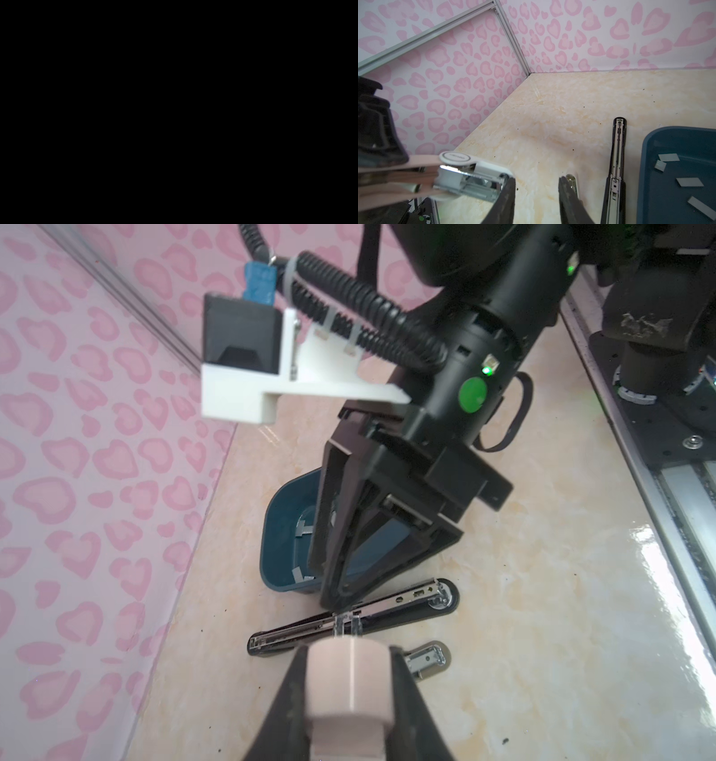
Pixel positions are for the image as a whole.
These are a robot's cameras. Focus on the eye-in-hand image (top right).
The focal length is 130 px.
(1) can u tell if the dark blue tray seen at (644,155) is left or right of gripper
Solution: Right.
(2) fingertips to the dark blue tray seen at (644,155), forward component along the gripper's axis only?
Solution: Roughly 9 centimetres.
